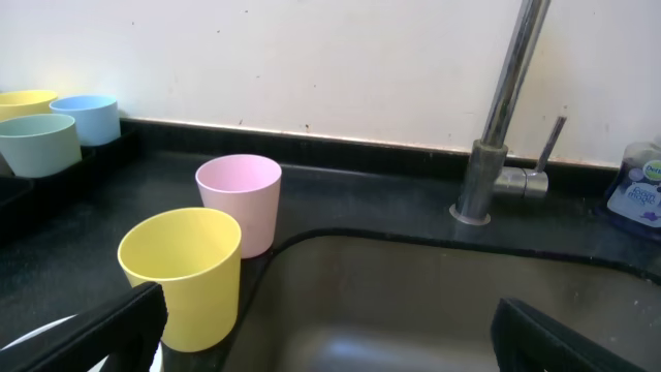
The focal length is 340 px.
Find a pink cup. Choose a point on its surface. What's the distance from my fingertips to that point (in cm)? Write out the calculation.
Where the fingertips would meet: pixel (330, 309), depth: about 9.7 cm
Pink cup: pixel (238, 179), depth: about 34.5 cm
Forward = object depth - fingertip depth = 34.5 - 9.7 = 24.8 cm
Right of the fingertips: about -9.3 cm
Down from the fingertips: about -4.5 cm
Distance = sqrt(forward^2 + right^2 + down^2) = sqrt(24.8^2 + (-9.3)^2 + (-4.5)^2) = 26.9 cm
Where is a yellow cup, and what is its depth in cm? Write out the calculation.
Position in the image: (180, 251)
Edges: (162, 214), (228, 332)
Size in the image = sqrt((228 - 162)^2 + (332 - 214)^2) = 135 px
True size: about 10.1 cm
Depth = focal length * true size / size in the image = 340 * 10.1 / 135 = 25.4 cm
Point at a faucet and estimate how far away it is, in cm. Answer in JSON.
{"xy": [492, 179], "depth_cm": 38.2}
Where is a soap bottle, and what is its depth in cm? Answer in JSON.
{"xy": [632, 208], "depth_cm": 41.5}
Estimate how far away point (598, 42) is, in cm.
41.8
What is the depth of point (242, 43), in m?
0.469
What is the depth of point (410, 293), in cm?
40.2
